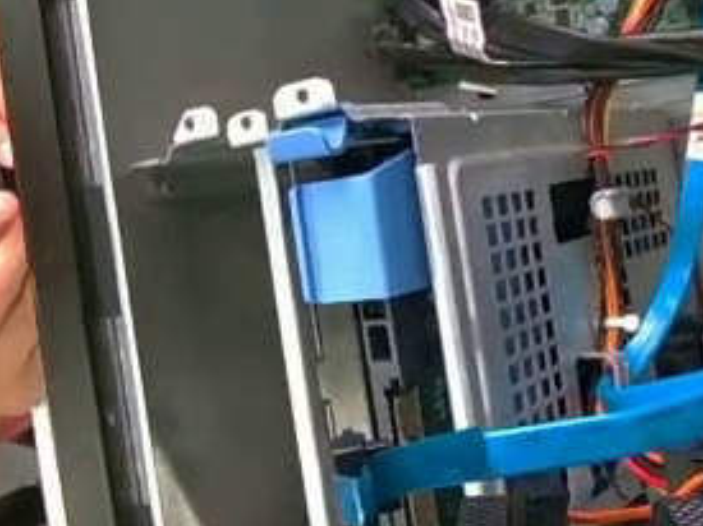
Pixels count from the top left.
Question: Would you say the surface at <430, 21> sits under 19 centimeters away from the camera? Answer in JSON.
Answer: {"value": false}

Question: What depth does the camera see the surface at <594, 259> at (cm)? Roughly is fine. Answer in JSON.
Answer: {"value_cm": 27}

Question: depth from camera for the surface at <579, 149>
In cm, please. Roughly is fine. Answer in JSON.
Answer: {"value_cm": 27}

